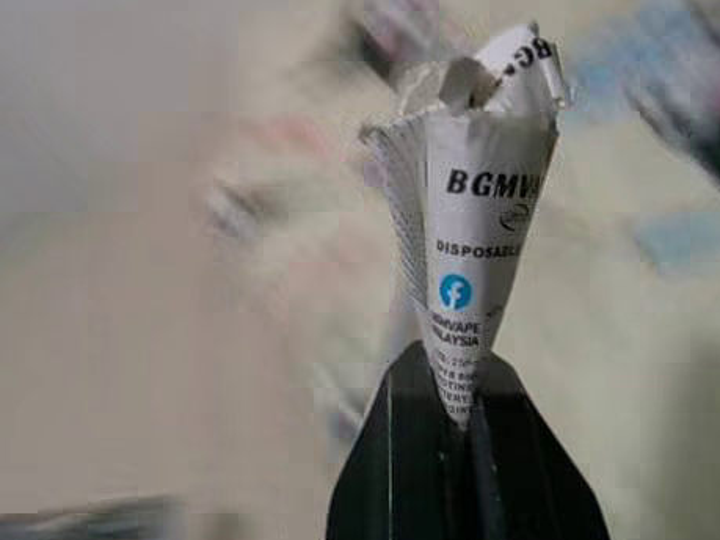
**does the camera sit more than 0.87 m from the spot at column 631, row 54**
no

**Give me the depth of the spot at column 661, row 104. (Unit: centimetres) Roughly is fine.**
Estimated at 53 cm.

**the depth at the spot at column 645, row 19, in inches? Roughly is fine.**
I'd say 25 in.

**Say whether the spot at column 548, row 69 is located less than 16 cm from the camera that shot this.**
yes

